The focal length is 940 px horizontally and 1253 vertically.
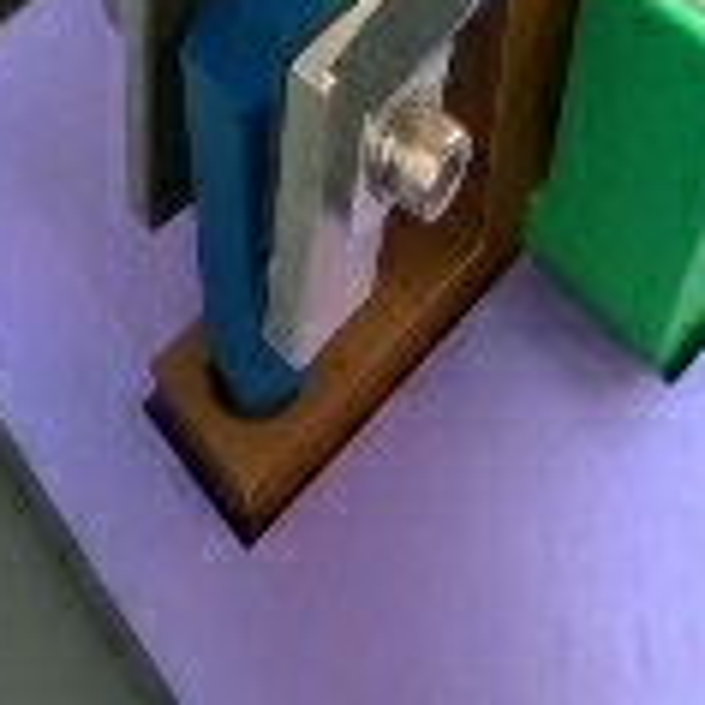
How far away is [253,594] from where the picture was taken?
16.8cm

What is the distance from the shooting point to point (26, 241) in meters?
0.20

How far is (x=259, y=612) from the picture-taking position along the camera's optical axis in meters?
0.17

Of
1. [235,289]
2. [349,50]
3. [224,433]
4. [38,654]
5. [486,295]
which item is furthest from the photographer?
[38,654]

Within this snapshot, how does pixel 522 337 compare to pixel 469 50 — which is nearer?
pixel 469 50

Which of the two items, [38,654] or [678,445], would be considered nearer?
[678,445]

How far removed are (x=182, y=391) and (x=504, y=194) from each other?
0.216 ft

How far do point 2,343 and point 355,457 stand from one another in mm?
78

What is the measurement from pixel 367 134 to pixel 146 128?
4.4 cm

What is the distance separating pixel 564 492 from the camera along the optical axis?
0.579 ft

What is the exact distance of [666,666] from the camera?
0.533ft

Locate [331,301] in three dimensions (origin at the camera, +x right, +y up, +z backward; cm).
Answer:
(-0.4, 0.6, -14.3)

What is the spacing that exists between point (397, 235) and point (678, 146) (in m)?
0.05

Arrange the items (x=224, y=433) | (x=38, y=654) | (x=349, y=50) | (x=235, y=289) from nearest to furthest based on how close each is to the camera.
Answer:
1. (x=349, y=50)
2. (x=235, y=289)
3. (x=224, y=433)
4. (x=38, y=654)

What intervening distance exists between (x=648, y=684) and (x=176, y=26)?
10.9 cm

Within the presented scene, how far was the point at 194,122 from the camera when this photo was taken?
140mm

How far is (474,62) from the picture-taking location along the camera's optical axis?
0.16 meters

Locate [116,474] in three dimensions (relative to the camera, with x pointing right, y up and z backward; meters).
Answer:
(-0.046, -0.018, -0.179)

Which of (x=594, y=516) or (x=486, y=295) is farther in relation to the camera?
(x=486, y=295)

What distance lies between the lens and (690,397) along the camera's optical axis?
18.5cm

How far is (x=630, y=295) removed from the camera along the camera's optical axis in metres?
0.18

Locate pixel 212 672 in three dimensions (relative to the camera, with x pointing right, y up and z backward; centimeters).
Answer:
(-2.5, -4.2, -16.2)

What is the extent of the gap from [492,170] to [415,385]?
3.4cm
